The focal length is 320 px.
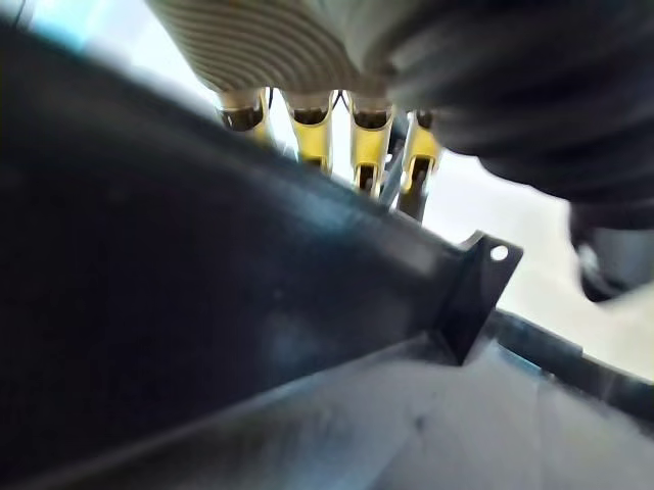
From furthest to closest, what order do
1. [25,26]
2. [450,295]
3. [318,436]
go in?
[450,295] → [318,436] → [25,26]

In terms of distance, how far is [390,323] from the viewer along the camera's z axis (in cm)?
12.0

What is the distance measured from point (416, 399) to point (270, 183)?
93mm

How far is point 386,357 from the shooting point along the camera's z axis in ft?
0.41

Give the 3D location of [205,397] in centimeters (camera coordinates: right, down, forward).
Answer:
(-2.9, 3.0, 7.3)

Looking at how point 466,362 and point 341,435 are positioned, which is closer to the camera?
point 341,435

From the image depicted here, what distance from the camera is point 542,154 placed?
6.8cm

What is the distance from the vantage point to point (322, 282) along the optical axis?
3.37 inches

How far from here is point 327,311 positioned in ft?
0.30

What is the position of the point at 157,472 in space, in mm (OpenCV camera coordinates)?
(-35, 41, 63)

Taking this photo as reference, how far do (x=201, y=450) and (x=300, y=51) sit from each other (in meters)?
0.09

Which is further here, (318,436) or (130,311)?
(318,436)

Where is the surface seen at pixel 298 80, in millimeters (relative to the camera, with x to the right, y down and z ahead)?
(-8, -41, 71)

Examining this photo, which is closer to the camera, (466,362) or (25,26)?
(25,26)

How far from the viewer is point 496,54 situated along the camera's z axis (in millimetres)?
51

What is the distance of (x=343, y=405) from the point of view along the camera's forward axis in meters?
0.10

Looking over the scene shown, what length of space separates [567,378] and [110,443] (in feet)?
0.81

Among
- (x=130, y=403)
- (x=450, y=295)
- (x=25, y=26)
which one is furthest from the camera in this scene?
(x=450, y=295)

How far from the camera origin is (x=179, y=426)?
7.1 cm

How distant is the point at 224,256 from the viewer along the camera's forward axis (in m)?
0.06

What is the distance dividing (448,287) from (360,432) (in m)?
0.07

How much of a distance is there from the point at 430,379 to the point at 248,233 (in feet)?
0.32

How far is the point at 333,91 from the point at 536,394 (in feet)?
0.55
